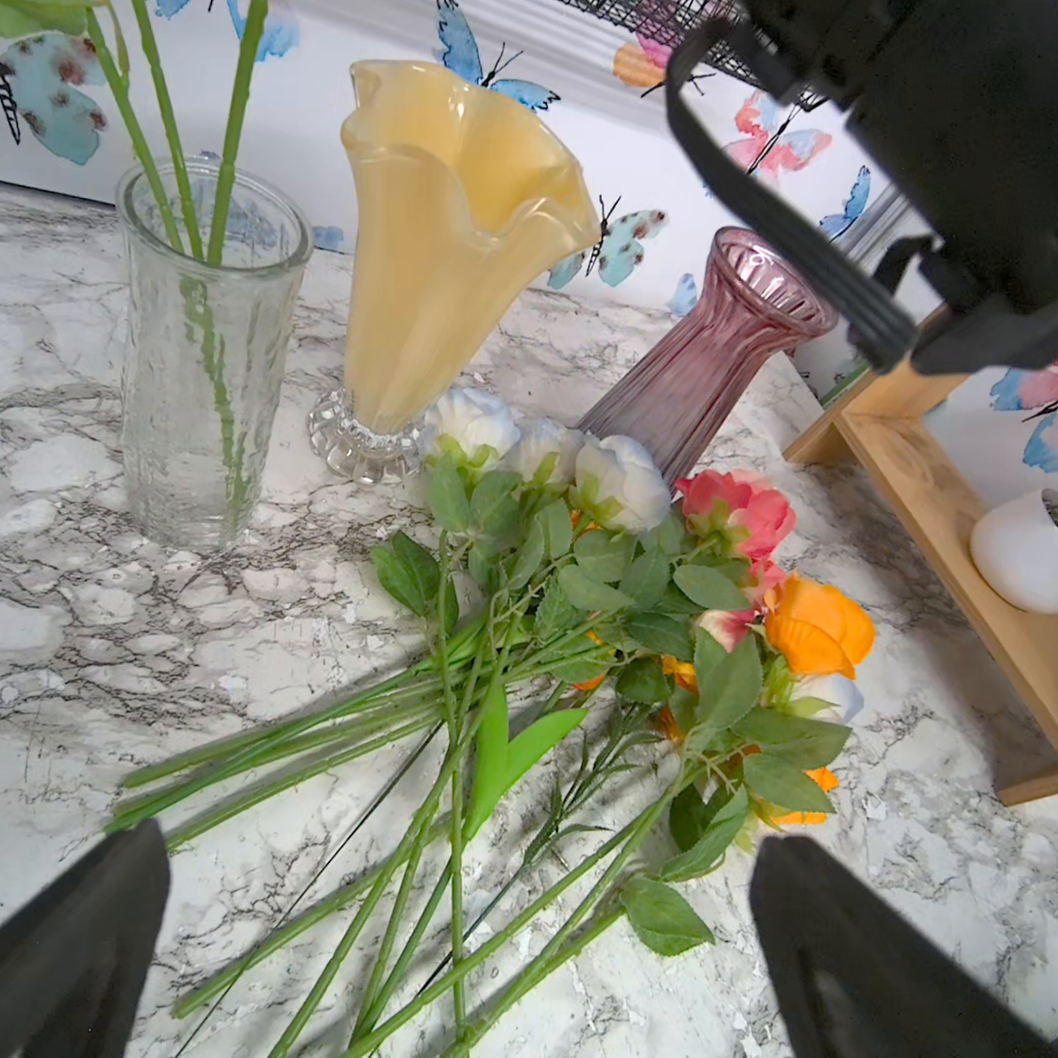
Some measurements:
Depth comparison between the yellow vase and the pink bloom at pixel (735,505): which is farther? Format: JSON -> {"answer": "pink bloom"}
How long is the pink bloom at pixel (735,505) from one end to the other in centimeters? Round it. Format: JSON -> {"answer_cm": 9}
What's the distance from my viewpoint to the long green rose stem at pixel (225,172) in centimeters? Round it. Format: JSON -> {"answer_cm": 27}
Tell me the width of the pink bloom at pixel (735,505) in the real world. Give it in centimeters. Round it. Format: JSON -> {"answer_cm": 5}
